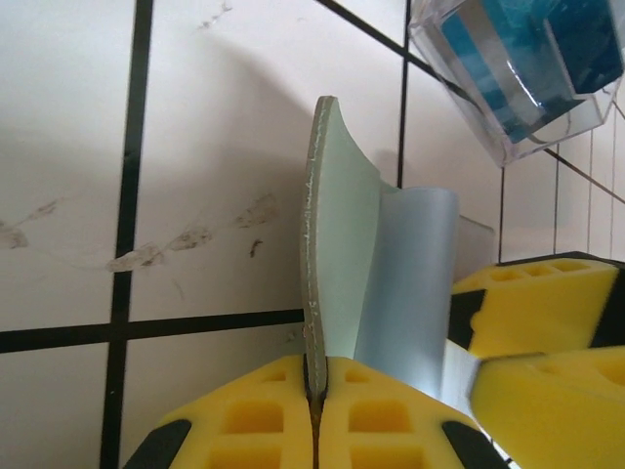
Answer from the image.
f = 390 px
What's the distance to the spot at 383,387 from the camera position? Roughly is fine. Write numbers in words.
Seven centimetres.
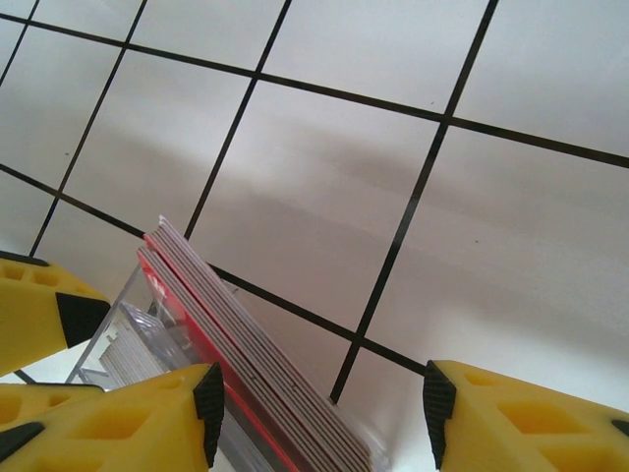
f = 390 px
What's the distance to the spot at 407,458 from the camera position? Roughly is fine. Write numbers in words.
Fifteen centimetres.
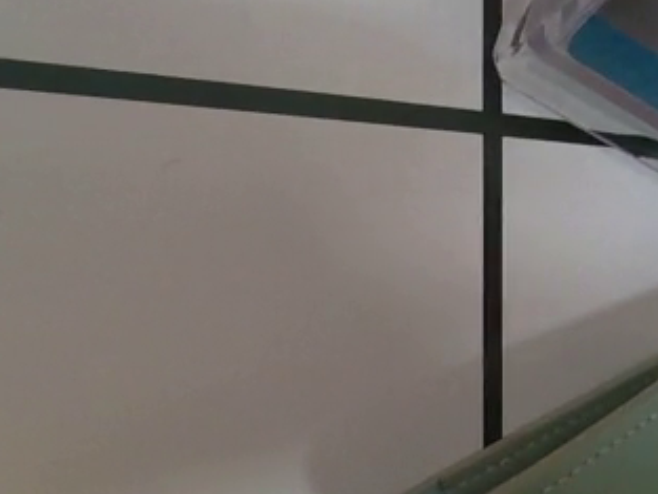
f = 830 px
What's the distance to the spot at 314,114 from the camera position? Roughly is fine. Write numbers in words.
Thirteen centimetres.
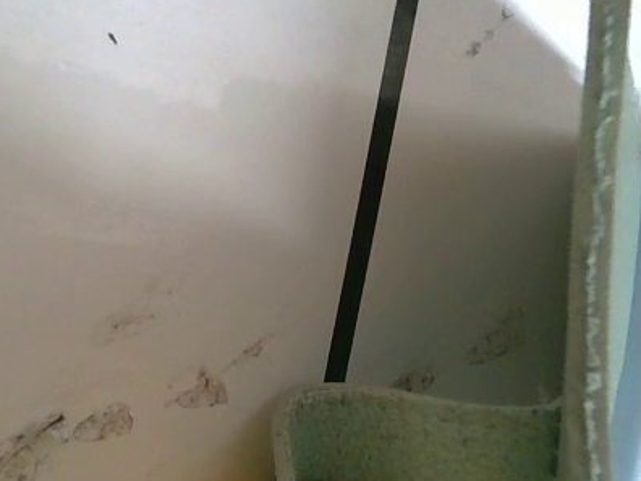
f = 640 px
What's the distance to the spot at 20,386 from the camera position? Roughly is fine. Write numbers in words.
Seven centimetres.
